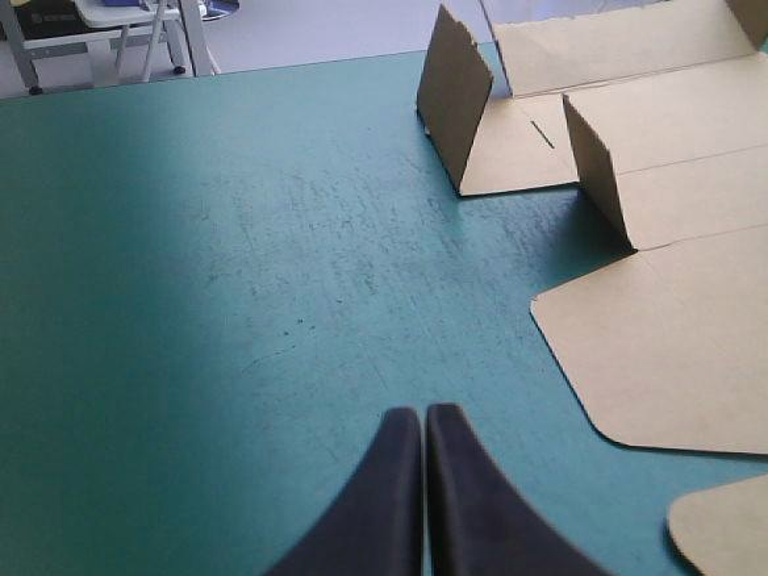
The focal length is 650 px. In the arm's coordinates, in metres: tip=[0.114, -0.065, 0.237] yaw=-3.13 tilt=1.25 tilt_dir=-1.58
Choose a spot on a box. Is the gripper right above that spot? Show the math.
Box: at (710, 317)
Spot straight below the gripper: below the picture
Gap right in the picture ≈ 0.196 m
Gap up in the picture ≈ 0.233 m
Picture right, in the arm's axes = (cos(yaw), sin(yaw)) = (cos(-3.13), sin(-3.13)) = (-1.000, -0.012)
Picture up, in the arm's axes = (-sin(yaw), cos(yaw)) = (0.012, -1.000)
Move = gap right · picture right + gap up · picture up = 0.196 · (-1.000, -0.012) + 0.233 · (0.012, -1.000) = (-0.193, -0.235) m
Goal = tip + move = (0.114, -0.065) + (-0.193, -0.235) = (-0.079, -0.300) m
Distance to move = √((-0.193)² + (-0.235)²) = 0.304 m
Lined up (within 0.02 m)? 0.304 ≥ 0.02, so no
